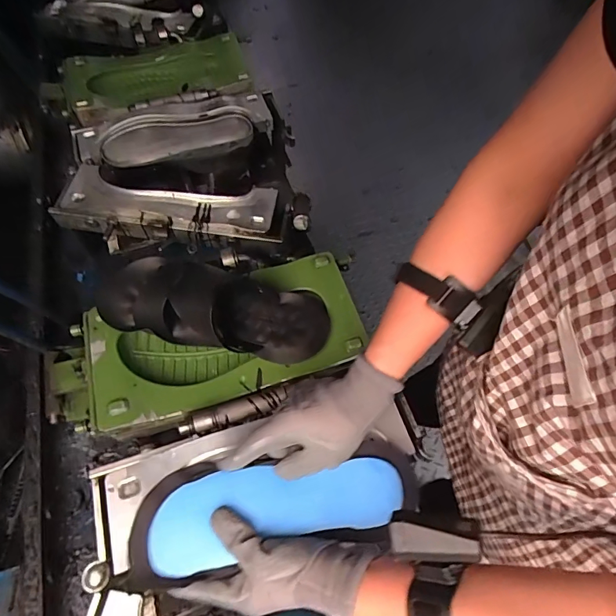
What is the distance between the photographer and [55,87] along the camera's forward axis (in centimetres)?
81.3

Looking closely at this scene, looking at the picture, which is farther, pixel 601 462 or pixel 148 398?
pixel 148 398

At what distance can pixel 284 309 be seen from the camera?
22.19 inches

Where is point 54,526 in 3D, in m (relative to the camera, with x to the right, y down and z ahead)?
(-0.347, 0.299, 0.573)

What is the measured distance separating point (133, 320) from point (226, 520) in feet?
0.924

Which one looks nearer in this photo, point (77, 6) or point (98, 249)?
point (98, 249)

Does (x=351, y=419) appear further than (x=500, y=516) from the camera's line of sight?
No

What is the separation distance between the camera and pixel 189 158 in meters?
0.741

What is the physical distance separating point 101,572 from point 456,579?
358 millimetres

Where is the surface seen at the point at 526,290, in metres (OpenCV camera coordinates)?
(0.166, -0.013, 0.319)

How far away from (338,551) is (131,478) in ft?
0.787

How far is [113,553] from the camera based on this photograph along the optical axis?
43.9 centimetres

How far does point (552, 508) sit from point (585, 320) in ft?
0.787

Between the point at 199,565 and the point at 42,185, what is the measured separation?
1695 millimetres

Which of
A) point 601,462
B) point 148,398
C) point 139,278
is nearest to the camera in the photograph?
point 601,462

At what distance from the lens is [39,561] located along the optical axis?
1.815 ft

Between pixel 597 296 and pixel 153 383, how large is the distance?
46.6 centimetres

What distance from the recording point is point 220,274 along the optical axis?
1.909 ft

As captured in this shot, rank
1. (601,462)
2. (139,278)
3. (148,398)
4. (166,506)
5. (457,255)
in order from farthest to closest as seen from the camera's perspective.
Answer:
(139,278) > (148,398) > (166,506) > (457,255) > (601,462)

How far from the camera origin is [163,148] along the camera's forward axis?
0.716m

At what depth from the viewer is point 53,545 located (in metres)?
0.563

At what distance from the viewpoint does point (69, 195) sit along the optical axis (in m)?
0.700

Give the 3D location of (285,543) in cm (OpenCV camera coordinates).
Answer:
(-2.1, 22.1, 39.4)
